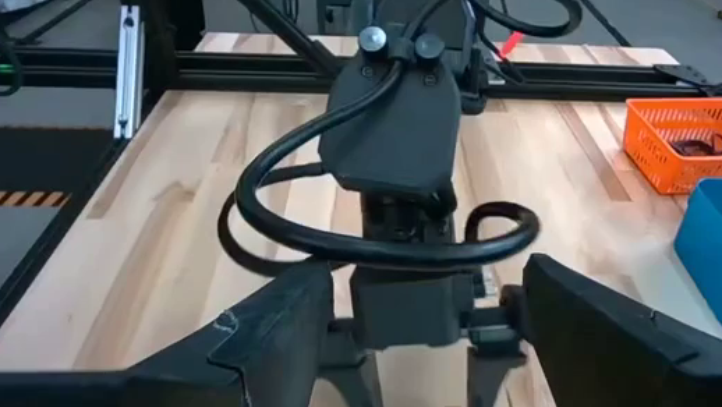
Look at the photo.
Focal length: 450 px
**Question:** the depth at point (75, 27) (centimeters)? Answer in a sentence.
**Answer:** From the lens, point (75, 27) is about 268.5 centimeters away.

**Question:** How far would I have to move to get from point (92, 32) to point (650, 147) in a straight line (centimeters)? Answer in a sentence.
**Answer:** The estimated distance from point (650, 147) to point (92, 32) is 298.4 centimeters.

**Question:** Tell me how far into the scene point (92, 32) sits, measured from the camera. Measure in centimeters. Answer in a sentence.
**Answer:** Along the camera's viewing axis, point (92, 32) is 264.1 centimeters out.

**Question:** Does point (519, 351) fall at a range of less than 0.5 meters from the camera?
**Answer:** yes

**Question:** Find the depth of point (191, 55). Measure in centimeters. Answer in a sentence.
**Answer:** Seen from the camera, point (191, 55) lies at a depth of 62.5 centimeters.

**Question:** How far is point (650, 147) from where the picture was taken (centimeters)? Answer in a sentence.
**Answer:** From the viewpoint of this photo, point (650, 147) is 45.2 centimeters away.

